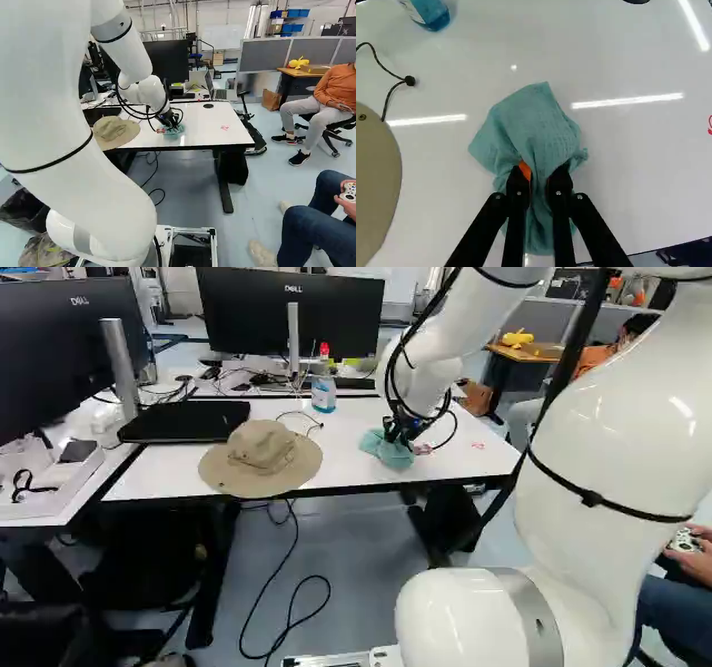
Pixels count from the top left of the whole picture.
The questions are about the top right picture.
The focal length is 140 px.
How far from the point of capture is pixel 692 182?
0.665 feet

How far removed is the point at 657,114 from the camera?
233mm

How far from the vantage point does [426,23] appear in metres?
0.272

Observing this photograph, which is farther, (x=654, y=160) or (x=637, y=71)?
(x=637, y=71)

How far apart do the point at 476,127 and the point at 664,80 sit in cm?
35.3

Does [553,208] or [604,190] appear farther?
[604,190]

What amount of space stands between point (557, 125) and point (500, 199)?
0.091m

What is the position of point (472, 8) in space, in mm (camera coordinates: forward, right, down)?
(307, -134, -274)

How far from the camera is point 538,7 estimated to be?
0.301 metres

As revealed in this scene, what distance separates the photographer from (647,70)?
0.255 meters

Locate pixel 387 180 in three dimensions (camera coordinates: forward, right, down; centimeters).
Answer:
(21.8, -23.8, 7.6)

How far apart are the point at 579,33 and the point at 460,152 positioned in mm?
323

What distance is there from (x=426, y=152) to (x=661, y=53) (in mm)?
473

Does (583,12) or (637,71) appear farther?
(583,12)

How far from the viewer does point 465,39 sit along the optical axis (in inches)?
11.31

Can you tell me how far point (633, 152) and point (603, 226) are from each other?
172mm

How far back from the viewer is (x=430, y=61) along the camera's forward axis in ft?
0.910

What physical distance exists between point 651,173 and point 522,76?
0.274 metres

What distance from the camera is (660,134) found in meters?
0.224

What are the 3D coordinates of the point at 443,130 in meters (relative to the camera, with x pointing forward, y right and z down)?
(0.240, -0.157, -0.004)

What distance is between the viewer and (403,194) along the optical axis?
216mm

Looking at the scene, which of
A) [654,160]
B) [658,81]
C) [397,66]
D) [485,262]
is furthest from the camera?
[397,66]

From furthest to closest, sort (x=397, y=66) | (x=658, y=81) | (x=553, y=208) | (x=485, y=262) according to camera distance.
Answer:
(x=397, y=66)
(x=658, y=81)
(x=485, y=262)
(x=553, y=208)
